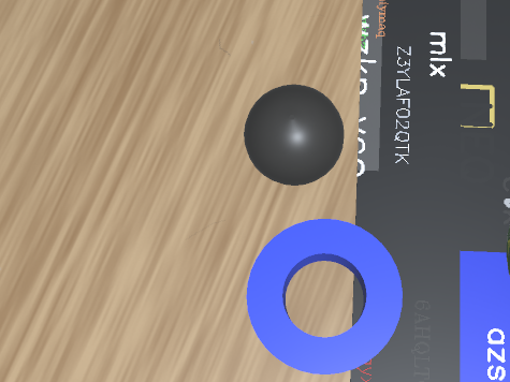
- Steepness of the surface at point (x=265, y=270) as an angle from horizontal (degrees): 0
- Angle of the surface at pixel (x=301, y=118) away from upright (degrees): 81
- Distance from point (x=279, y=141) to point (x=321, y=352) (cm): 8.0
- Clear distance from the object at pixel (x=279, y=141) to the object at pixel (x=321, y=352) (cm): 1.5
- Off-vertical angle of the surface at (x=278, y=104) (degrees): 67
